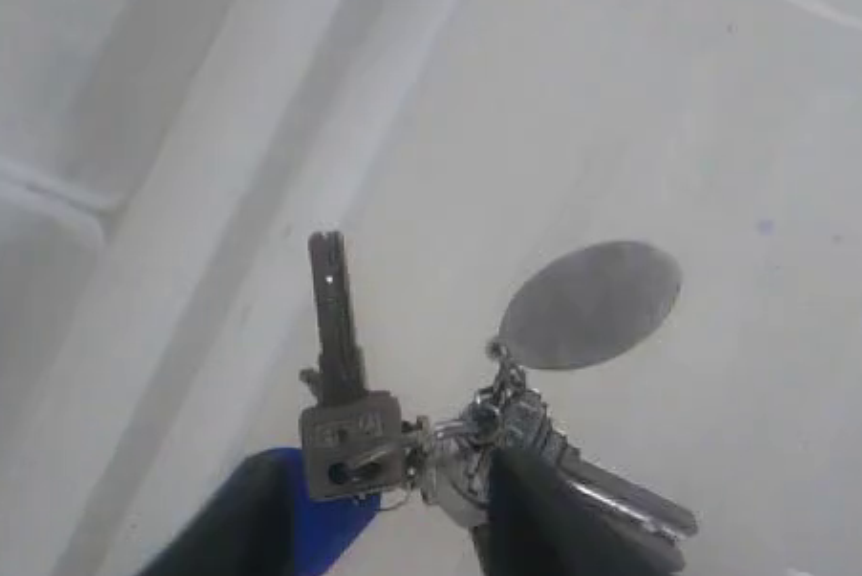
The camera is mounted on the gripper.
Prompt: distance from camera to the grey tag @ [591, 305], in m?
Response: The camera is 0.281 m from the grey tag @ [591, 305].

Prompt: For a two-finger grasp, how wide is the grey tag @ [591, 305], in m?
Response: roughly 0.034 m

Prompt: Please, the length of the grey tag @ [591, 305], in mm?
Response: Roughly 56 mm.

